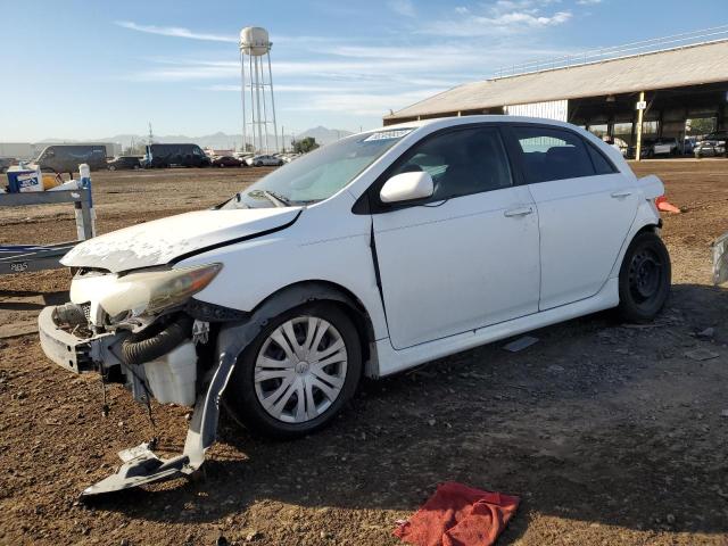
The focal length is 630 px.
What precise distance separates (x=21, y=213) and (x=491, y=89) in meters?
40.8

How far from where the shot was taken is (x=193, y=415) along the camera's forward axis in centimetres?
313

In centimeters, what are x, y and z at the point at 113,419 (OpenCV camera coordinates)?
(-151, 88, 377)

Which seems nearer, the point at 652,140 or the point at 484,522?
the point at 484,522

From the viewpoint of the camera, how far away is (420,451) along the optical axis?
3268 mm

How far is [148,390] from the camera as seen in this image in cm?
320

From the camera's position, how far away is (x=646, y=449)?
125 inches

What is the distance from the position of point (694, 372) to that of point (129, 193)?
2197 centimetres

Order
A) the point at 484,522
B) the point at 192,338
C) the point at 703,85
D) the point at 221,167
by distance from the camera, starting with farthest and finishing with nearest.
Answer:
1. the point at 221,167
2. the point at 703,85
3. the point at 192,338
4. the point at 484,522

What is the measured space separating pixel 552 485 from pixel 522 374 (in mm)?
1426

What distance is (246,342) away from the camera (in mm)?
3115

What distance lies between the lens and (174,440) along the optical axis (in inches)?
138

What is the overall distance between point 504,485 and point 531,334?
2.35 metres

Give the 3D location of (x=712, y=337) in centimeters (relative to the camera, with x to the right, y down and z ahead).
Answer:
(271, 50, 488)

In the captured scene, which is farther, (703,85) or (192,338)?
(703,85)

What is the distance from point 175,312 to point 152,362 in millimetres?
271

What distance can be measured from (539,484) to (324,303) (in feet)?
4.63

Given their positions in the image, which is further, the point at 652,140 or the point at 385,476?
the point at 652,140

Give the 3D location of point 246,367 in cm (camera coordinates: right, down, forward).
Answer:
(-59, 48, 315)

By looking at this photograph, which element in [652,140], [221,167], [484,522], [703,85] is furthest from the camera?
[221,167]

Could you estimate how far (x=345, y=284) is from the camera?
11.3 feet

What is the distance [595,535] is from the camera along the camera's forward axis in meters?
2.54

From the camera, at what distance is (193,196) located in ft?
67.8
